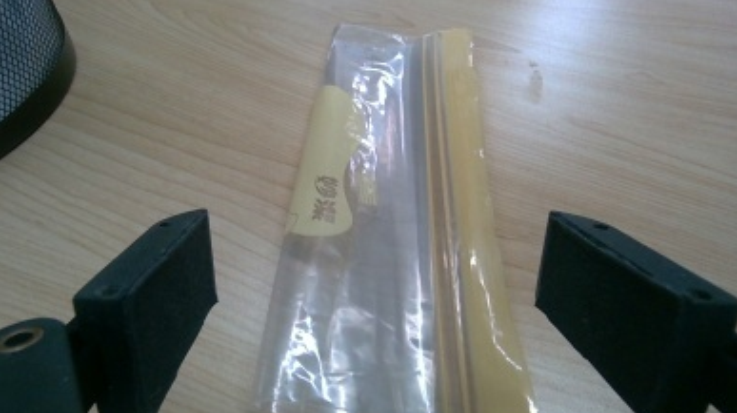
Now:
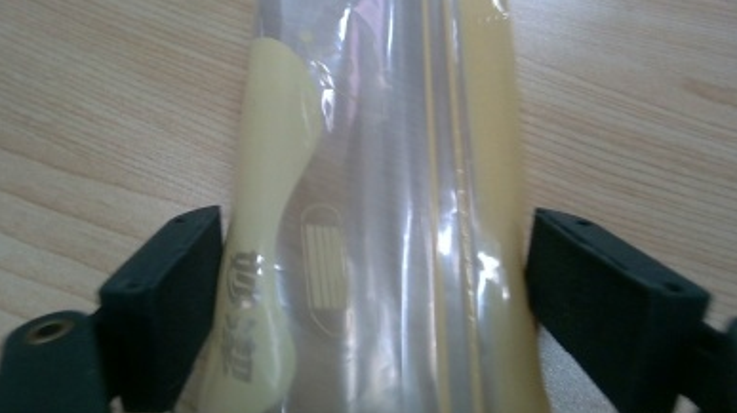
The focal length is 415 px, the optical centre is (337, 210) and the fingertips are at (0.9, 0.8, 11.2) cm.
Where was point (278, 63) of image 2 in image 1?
[333, 95]
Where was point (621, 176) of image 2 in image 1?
[542, 167]
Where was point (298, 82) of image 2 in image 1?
[343, 105]
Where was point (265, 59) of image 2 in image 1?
[326, 93]
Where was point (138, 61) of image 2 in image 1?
[252, 93]
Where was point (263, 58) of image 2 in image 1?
[325, 92]
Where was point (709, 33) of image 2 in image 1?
[583, 92]
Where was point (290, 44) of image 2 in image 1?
[344, 89]
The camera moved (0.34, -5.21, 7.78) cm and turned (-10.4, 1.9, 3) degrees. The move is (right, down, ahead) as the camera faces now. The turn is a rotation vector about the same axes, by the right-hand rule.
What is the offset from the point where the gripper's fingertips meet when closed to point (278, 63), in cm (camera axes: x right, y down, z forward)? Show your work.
Same point in image 1: (333, 95)
Lens distortion: small
Corrected for the turn = (333, 95) rotated by (10.4, -1.9, -3) degrees = (310, 9)
Parallax in y = 9 - 63 = -54 px
Pixels from centre = 9 - 210 = -201 px
Depth = (focal length * move down - pixels from centre * move ahead) / parallax = (415 * (-5.21) - (-201) * 7.78) / (-54) = (-2162.15 - (-1563.78)) / (-54) = -598.37 / (-54) = 11.1 cm
Right of the camera = (x - centre x) * depth / focal length = (278 - 337) * 11.1 / 415 = -1.6 cm
Down from the camera = (y - centre y) * depth / focal length = (63 - 210) * 11.1 / 415 = -3.9 cm
From the fingertips = (right, down, depth) - fingertips = (-1.6, -3.9, 11.1) - (0.9, 0.8, 11.2) = (-2.5, -4.7, -0.1) cm
Would the fingertips close on that exact spot? no
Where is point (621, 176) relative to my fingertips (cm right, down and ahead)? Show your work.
Same point in image 1: (542, 167)
Lens distortion: small
Corrected for the turn = (542, 167) rotated by (10.4, -1.9, -3) degrees = (528, 79)
Parallax in y = 79 - 176 = -97 px
Pixels from centre = 79 - 210 = -131 px
Depth = (focal length * move down - pixels from centre * move ahead) / parallax = (415 * (-5.21) - (-131) * 7.78) / (-97) = (-2162.15 - (-1019.18)) / (-97) = -1142.97 / (-97) = 11.8 cm
Right of the camera = (x - centre x) * depth / focal length = (621 - 337) * 11.8 / 415 = 8.1 cm
Down from the camera = (y - centre y) * depth / focal length = (176 - 210) * 11.8 / 415 = -1.0 cm
From the fingertips = (right, down, depth) - fingertips = (8.1, -1.0, 11.8) - (0.9, 0.8, 11.2) = (7.2, -1.8, 0.6) cm
Would the fingertips close on that exact spot? no
